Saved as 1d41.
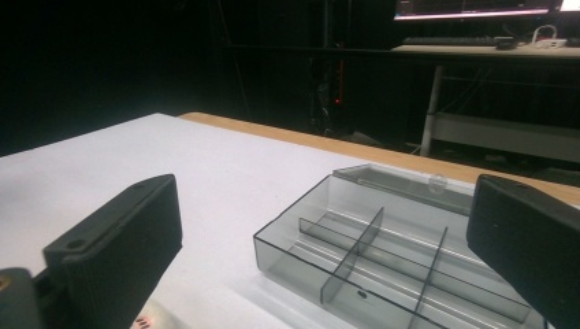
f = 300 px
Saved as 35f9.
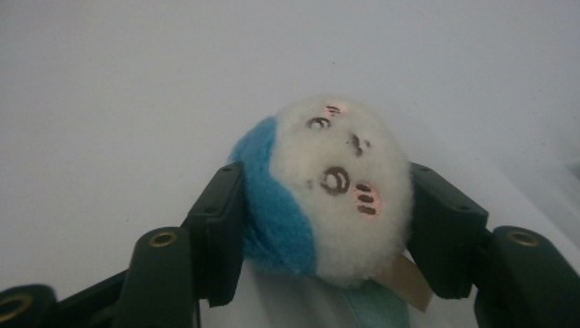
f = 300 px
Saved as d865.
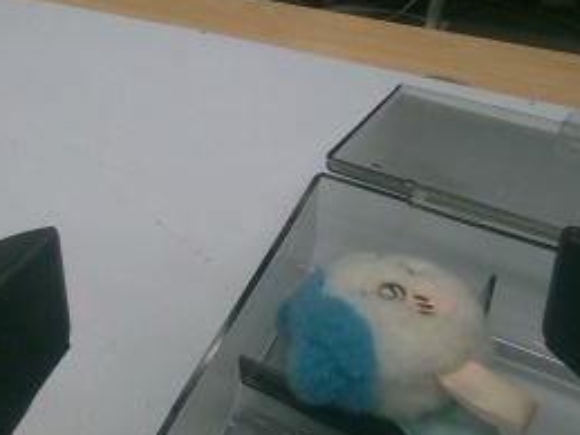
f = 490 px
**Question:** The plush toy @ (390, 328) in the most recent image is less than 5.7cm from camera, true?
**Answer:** no

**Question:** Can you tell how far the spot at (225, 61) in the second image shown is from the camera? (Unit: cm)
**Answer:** The camera is 16.1cm from the spot at (225, 61) in the second image shown.

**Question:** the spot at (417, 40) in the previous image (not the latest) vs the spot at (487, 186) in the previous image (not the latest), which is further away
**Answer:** The farther one is the spot at (417, 40) in the previous image (not the latest).

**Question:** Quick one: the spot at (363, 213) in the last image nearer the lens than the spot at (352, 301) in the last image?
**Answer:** no

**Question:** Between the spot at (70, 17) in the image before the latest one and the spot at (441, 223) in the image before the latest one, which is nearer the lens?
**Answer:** The closer one is the spot at (441, 223) in the image before the latest one.

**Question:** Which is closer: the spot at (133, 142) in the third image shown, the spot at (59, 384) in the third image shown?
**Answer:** Should be the spot at (59, 384) in the third image shown.

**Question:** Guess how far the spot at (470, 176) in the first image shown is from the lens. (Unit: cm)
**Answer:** Roughly 42.0cm from the viewpoint.

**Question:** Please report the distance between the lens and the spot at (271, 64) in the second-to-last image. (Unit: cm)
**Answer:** That's 16.0cm.

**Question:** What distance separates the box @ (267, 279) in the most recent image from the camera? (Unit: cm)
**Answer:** It's about 13.6cm away.

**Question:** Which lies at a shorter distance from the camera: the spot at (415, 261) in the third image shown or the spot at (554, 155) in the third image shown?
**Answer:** The closer one is the spot at (415, 261) in the third image shown.

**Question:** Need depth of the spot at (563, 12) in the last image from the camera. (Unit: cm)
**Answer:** About 168.6cm from the camera.

